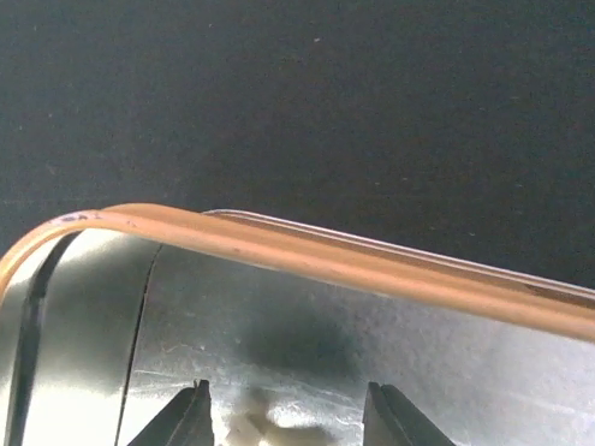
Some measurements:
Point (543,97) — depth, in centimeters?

I'd say 10.3cm.

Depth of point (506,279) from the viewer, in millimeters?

Somewhere near 99mm.

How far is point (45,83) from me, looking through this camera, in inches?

4.7in from the camera.

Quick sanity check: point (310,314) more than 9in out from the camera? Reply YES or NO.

NO

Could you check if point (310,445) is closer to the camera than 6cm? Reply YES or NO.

NO

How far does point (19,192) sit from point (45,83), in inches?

Approximately 1.2in.

